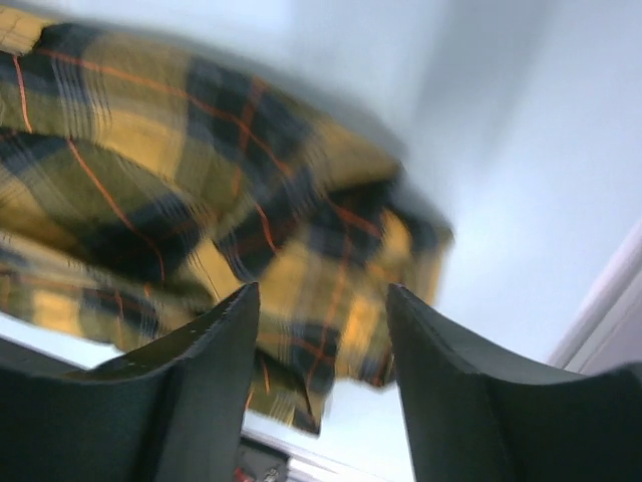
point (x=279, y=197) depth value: 8.0 inches
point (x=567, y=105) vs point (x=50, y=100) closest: Point (x=567, y=105)
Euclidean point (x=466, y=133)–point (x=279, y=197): 4.0 inches
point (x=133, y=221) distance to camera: 10.1 inches
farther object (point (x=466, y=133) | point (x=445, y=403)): Point (x=466, y=133)
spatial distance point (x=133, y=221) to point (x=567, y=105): 10.0 inches
